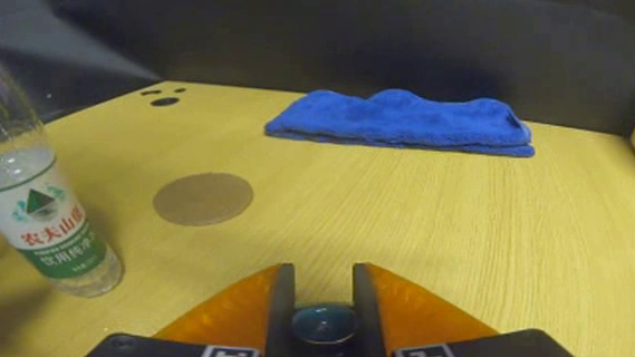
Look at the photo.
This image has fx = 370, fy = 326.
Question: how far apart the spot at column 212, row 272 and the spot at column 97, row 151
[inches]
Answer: 13.0

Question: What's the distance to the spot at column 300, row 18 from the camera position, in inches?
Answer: 19.5

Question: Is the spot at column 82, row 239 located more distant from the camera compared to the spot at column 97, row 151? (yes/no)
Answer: no

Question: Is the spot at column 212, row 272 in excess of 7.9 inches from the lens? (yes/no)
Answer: yes

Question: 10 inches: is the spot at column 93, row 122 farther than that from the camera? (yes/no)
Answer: yes

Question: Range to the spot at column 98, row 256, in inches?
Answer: 8.5

